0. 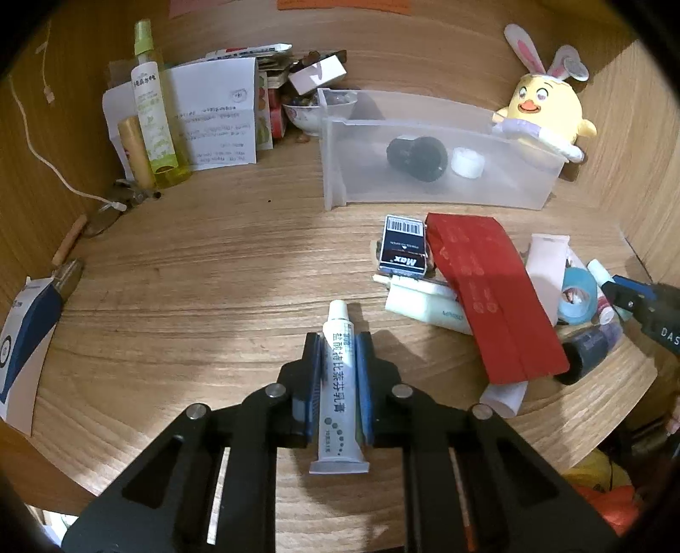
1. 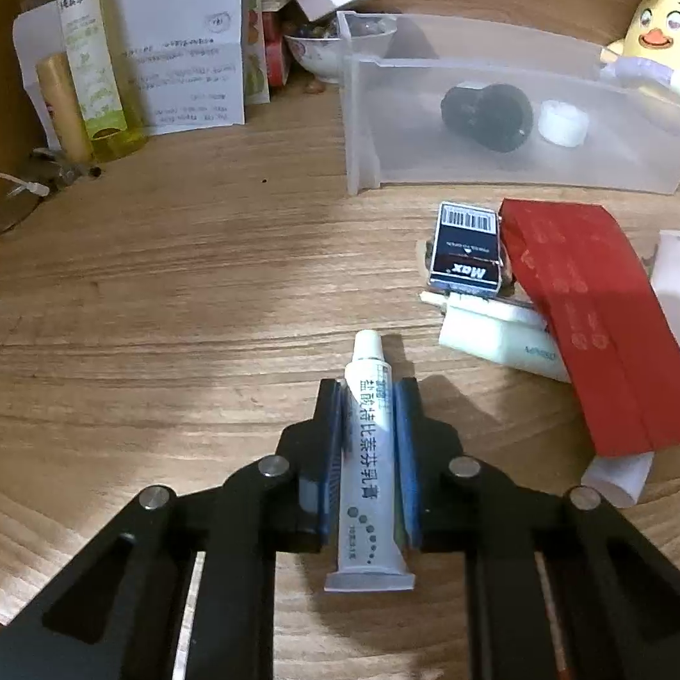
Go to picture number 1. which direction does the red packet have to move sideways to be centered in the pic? left
